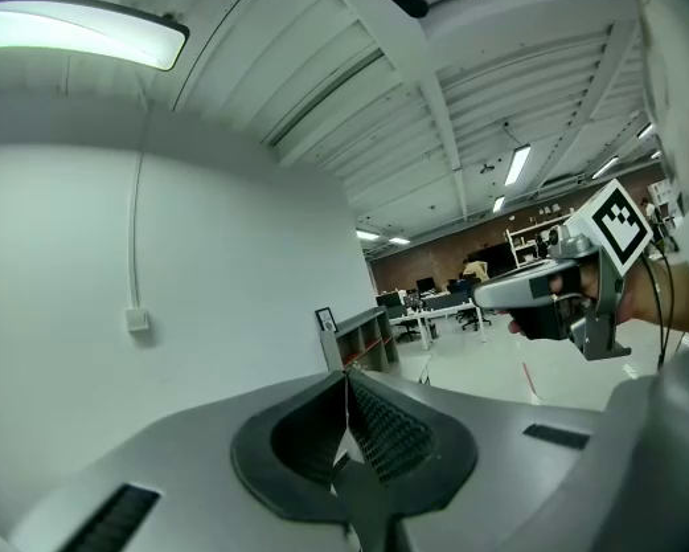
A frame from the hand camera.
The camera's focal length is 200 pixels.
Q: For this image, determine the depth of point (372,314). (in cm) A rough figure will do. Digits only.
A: 186
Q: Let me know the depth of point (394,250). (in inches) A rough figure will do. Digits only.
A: 204
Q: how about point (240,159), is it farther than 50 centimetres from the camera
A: yes
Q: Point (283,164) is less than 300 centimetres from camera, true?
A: yes
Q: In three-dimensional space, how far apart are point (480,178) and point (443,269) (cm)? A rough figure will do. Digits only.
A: 259
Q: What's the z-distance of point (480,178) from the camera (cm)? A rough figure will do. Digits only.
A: 298
